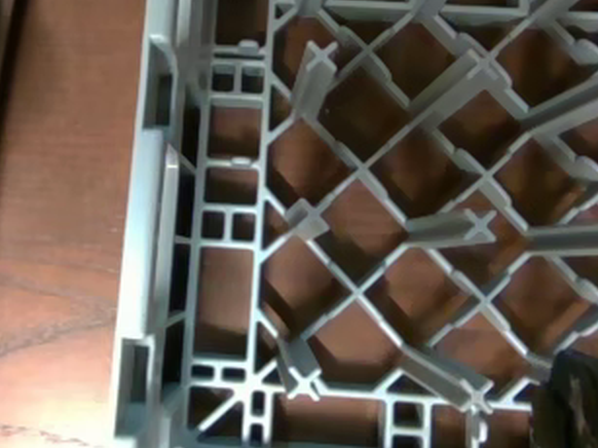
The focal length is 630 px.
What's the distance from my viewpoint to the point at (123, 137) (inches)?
11.6

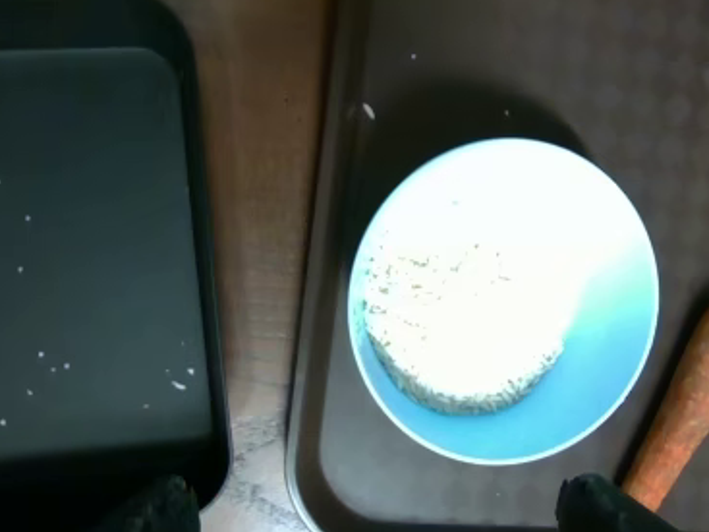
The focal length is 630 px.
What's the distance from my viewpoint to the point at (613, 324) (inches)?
9.9

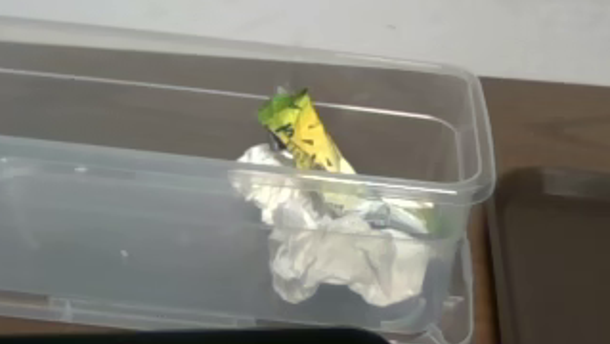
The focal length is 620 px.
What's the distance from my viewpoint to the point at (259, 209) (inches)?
11.1

